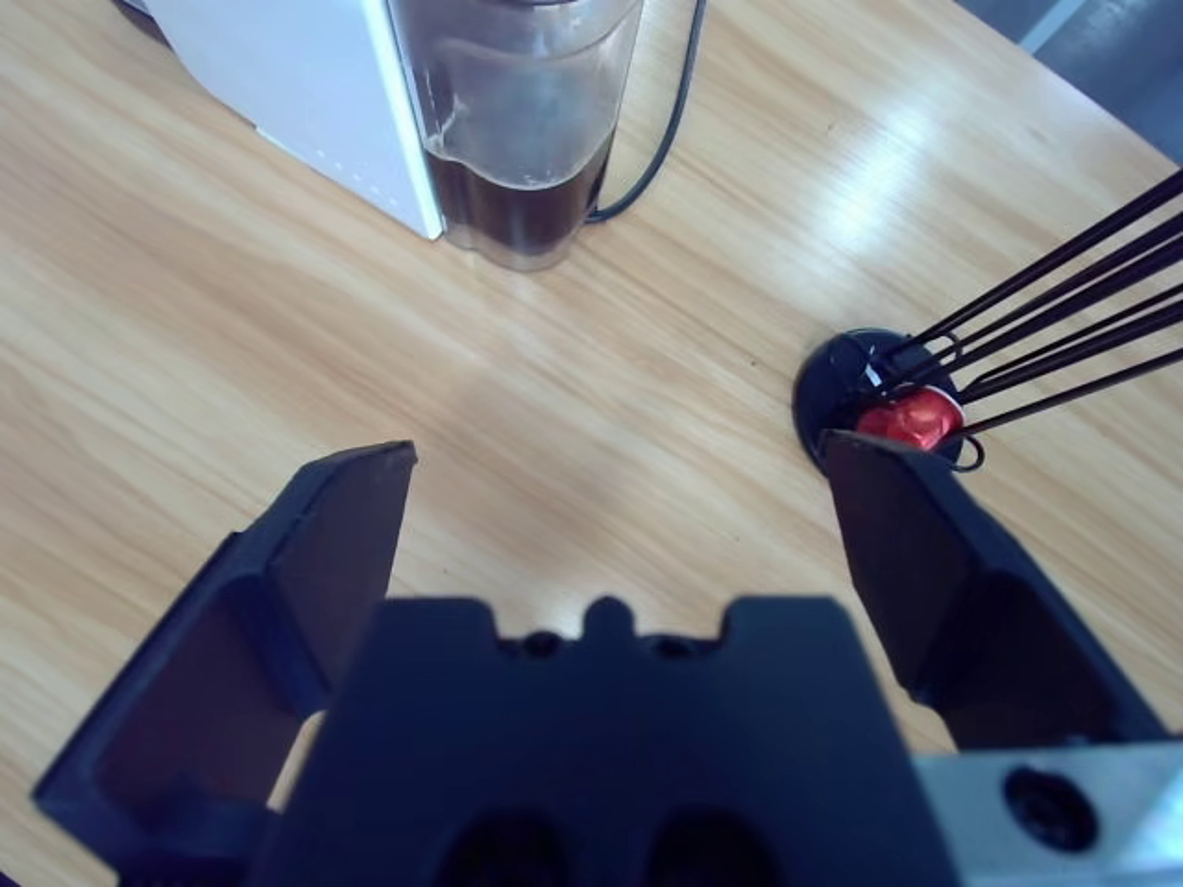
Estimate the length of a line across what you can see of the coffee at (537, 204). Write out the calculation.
Real span ~ 8.4 cm
Opposite edges: (441, 208), (594, 202)
Apparent span = sqrt((594 - 441)**2 + (208 - 202)**2) = 153 px
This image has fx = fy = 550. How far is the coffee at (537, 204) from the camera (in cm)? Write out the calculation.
Depth = focal length * real span / apparent span = 550 * 8.4 / 153 = 30.2 cm
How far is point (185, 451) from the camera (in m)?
0.282
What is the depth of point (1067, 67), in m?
1.355
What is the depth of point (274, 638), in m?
0.074
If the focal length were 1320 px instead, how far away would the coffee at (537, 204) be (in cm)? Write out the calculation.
Depth = focal length * real span / apparent span = 1320 * 8.4 / 153 = 72.5 cm
